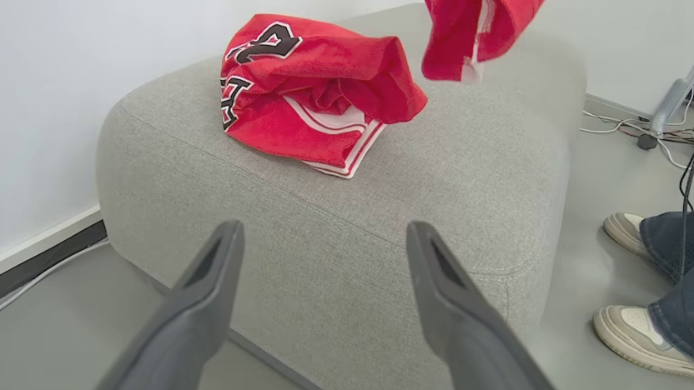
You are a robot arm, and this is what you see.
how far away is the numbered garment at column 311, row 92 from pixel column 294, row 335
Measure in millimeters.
245 mm

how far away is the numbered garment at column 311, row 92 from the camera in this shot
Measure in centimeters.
41.4 cm

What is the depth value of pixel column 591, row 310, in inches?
29.7 in

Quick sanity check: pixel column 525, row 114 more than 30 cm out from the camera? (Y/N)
Y

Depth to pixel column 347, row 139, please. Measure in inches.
14.7 in

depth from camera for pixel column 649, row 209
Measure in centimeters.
109.9 cm

